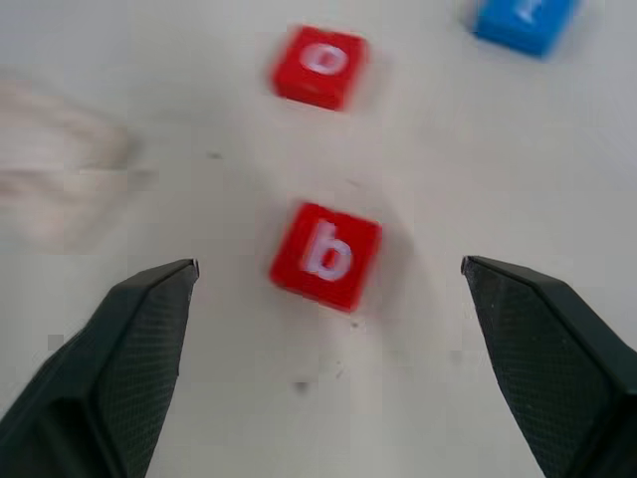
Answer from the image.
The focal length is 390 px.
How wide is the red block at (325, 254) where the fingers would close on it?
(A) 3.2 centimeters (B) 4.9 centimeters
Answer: A
